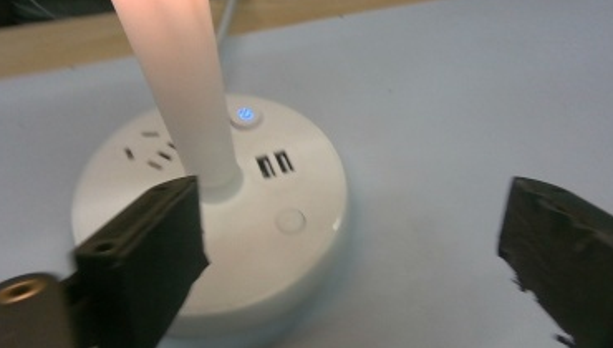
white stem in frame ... yes
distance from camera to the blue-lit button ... 18.2 centimeters
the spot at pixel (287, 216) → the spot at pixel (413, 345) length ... 7.7 centimeters
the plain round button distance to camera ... 15.0 centimeters
